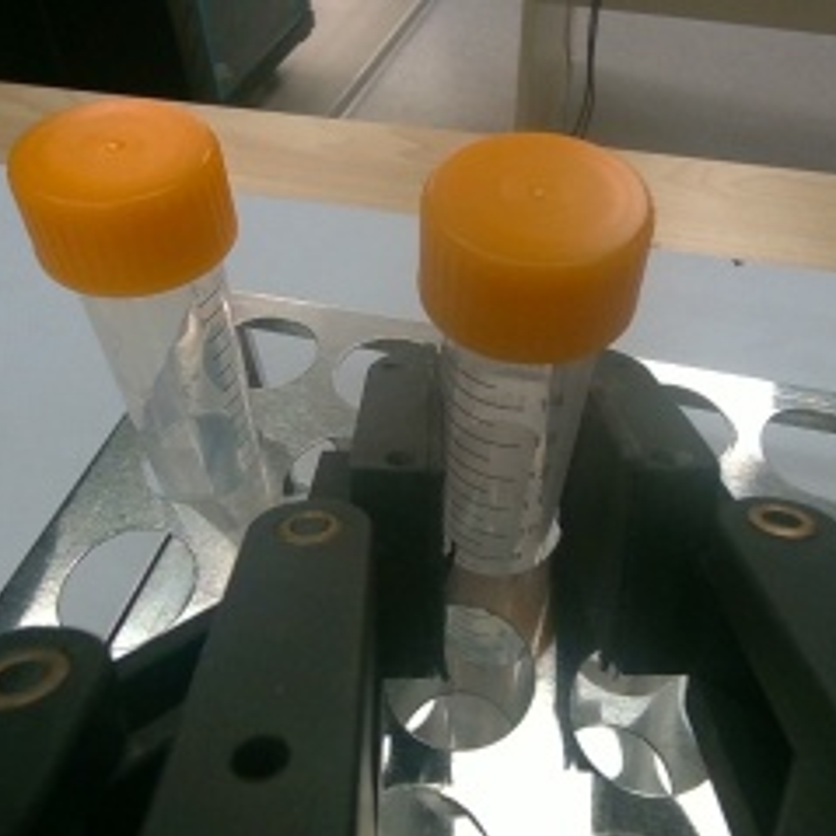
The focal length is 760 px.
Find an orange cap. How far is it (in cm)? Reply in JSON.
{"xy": [117, 169], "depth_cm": 7.5}
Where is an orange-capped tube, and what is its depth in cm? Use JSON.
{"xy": [536, 208], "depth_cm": 5.8}
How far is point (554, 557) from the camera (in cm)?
9.3
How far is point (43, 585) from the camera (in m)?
0.093
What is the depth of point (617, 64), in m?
1.931
